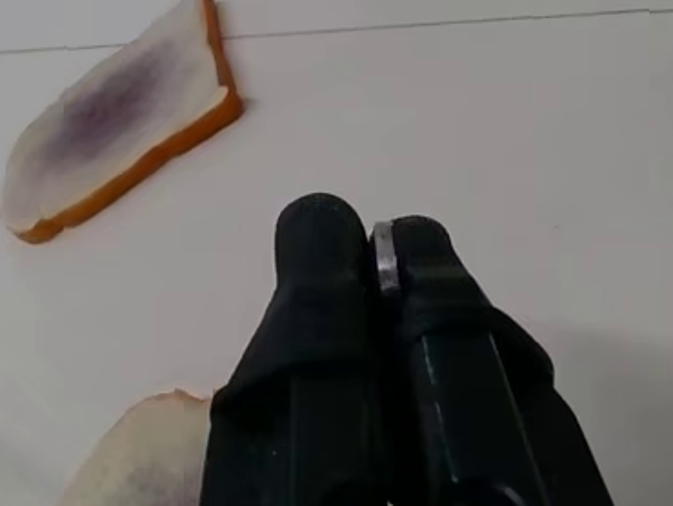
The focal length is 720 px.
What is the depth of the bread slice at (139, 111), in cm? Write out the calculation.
Real span: about 13.5 cm
Endpoints: (2, 216), (222, 49)
Span in pixels = sqrt((222 - 2)^2 + (216 - 49)^2) = 276 px
Distance = focal length * real span / span in pixels = 720 * 13.5 / 276 = 35.2 cm
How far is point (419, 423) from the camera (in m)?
0.06
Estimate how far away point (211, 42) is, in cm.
32.9
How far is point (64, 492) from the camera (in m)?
0.23
